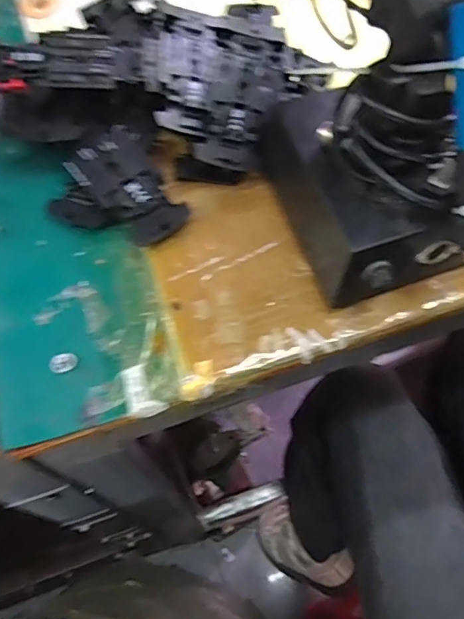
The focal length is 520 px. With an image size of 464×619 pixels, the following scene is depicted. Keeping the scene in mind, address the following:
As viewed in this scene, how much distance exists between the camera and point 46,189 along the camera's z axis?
0.38 metres

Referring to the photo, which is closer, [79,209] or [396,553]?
[79,209]

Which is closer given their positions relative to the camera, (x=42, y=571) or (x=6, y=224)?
(x=6, y=224)

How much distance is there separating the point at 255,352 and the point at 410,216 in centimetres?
12.1

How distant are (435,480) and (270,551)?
20.59 inches

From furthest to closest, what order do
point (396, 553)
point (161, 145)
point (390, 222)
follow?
point (396, 553) → point (161, 145) → point (390, 222)

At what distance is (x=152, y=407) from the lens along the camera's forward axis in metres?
0.30

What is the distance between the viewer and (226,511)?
827 mm

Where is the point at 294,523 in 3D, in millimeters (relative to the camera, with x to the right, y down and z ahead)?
(100, 342, 816)

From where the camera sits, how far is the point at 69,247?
35.6 centimetres

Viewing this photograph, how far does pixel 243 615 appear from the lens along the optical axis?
2.402 ft

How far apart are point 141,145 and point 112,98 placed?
0.168 feet

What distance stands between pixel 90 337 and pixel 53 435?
63 mm

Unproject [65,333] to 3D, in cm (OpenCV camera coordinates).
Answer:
(-10.3, 1.5, 32.7)

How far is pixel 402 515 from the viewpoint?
479 mm

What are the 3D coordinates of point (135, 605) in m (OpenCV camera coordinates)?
(-0.123, 0.378, 0.660)

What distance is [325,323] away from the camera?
1.063 feet

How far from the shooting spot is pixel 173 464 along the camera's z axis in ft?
2.62

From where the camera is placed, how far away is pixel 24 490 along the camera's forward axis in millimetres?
397

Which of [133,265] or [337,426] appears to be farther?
[337,426]

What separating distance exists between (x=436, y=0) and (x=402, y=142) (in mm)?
70

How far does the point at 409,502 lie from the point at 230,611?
38.0 centimetres

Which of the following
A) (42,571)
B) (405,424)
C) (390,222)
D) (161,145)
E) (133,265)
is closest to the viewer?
(390,222)
